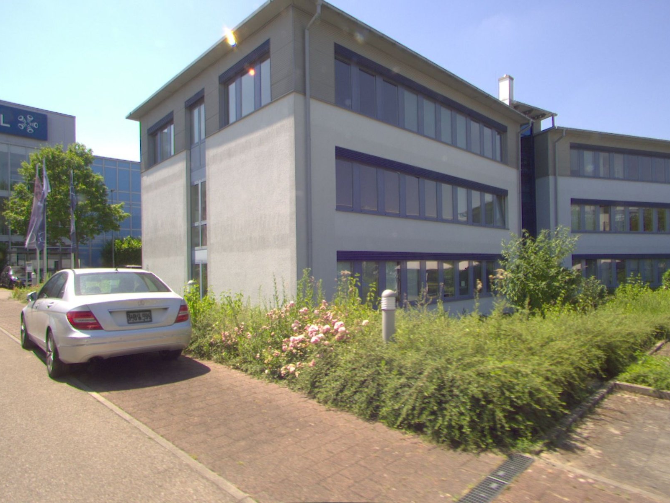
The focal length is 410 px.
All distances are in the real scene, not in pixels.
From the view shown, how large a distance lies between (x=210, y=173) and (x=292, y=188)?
5.37 m

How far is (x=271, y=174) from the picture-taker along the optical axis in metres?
12.9

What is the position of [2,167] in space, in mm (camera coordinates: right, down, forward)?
(-29424, -7153, 36419)

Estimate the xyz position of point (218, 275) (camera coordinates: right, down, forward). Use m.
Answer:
(-4.36, 0.85, 15.41)

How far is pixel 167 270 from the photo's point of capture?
19233 millimetres

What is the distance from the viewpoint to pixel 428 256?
1633cm

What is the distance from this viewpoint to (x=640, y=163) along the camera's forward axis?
26.5 m

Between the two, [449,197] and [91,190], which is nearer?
[449,197]

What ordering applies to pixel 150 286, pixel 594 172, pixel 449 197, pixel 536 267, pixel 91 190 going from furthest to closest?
1. pixel 91 190
2. pixel 594 172
3. pixel 449 197
4. pixel 536 267
5. pixel 150 286

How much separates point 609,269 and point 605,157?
7.66 m

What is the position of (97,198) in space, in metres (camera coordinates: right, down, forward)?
(-18.03, -3.88, 31.28)

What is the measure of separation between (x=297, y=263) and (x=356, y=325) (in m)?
6.64

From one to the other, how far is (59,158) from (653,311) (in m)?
35.8

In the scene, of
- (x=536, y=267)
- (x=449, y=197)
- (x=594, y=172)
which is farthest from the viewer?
(x=594, y=172)

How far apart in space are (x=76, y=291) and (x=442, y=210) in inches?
572

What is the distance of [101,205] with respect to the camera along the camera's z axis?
3041 centimetres

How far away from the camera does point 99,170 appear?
3989 cm

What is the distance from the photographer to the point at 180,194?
712 inches

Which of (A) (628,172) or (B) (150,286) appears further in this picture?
(A) (628,172)

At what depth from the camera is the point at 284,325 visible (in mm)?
5922

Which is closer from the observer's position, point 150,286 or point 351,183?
point 150,286

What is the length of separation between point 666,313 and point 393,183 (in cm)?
888

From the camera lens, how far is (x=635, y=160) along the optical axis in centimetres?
2646
